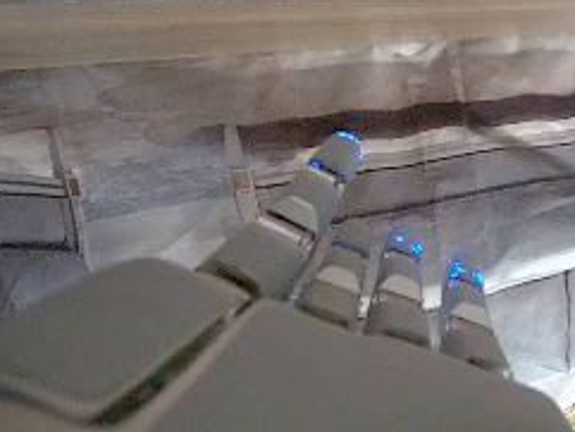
is the camera less than 400mm away from the spot at pixel <91, 173>
Return a boolean.
Answer:
false
is the camera less than 400mm away from the spot at pixel <361, 144>
Return a boolean.
Answer:
false
is the camera less than 400mm away from the spot at pixel <523, 163>
Return a boolean.
Answer:
false
is the camera less than 270mm away from the spot at pixel <442, 15>
Return a boolean.
Answer:
false
is the camera less than 200mm away from the spot at pixel <487, 22>
Return a boolean.
Answer:
false
